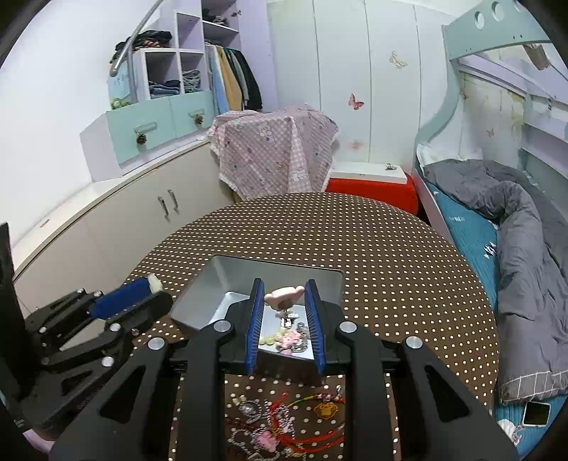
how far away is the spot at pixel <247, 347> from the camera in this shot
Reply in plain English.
0.07 metres, roughly.
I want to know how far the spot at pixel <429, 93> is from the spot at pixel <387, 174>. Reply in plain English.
approx 0.77 metres
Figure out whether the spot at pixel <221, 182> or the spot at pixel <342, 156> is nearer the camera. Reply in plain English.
the spot at pixel <221, 182>
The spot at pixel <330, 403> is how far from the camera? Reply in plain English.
The spot at pixel <330, 403> sits about 0.14 metres away.
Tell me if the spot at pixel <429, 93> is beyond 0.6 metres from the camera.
Yes
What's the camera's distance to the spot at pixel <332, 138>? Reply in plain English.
1.43 metres.
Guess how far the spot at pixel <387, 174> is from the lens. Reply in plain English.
The camera is 1.36 metres from the spot at pixel <387, 174>.
